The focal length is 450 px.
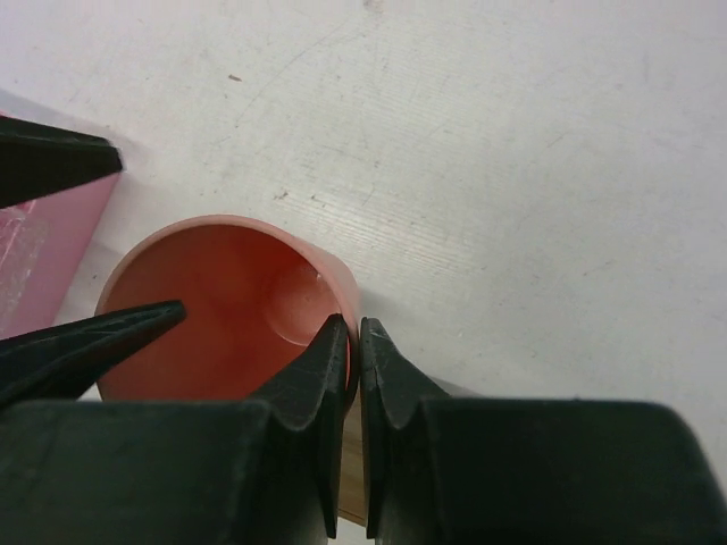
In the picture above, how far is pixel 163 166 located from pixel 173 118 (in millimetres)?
43

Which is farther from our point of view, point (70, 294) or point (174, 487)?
point (70, 294)

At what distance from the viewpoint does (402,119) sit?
13.87 inches

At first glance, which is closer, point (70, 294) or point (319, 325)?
point (319, 325)

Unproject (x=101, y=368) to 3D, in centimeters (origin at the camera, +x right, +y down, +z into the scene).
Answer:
(-7.2, 2.7, 12.3)

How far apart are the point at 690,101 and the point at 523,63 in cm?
12.1

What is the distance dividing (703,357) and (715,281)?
0.053 metres

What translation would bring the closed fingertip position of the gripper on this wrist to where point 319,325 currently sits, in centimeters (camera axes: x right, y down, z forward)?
(-2.1, 1.3, 11.5)

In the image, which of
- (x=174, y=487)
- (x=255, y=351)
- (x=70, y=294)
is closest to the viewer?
(x=174, y=487)

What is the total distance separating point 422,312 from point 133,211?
260 millimetres

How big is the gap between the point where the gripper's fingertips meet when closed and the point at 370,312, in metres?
0.194

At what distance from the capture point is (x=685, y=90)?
32.1 centimetres

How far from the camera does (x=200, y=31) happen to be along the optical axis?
388 millimetres

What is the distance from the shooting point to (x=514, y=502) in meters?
0.029

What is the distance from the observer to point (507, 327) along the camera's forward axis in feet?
1.070

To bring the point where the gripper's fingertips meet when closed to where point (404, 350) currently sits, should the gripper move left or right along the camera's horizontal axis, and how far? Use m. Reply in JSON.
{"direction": "right", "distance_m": 0.036}

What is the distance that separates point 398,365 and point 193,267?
0.108 meters

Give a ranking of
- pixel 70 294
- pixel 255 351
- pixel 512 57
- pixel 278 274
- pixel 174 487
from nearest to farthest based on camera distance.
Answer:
pixel 174 487 < pixel 255 351 < pixel 278 274 < pixel 512 57 < pixel 70 294

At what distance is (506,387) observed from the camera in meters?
0.322

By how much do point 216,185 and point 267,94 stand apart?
8.7 cm

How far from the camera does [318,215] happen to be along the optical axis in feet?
1.169

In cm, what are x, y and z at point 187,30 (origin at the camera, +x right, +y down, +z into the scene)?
(-15.3, -21.3, 39.0)

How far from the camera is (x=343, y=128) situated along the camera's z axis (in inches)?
14.15

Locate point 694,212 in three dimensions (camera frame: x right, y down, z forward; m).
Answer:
(0.236, -0.041, 0.313)

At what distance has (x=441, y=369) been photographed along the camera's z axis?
1.085 feet

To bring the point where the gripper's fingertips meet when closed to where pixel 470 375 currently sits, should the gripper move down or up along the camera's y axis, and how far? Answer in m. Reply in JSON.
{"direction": "down", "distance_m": 0.058}

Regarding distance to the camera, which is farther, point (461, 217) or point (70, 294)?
point (70, 294)
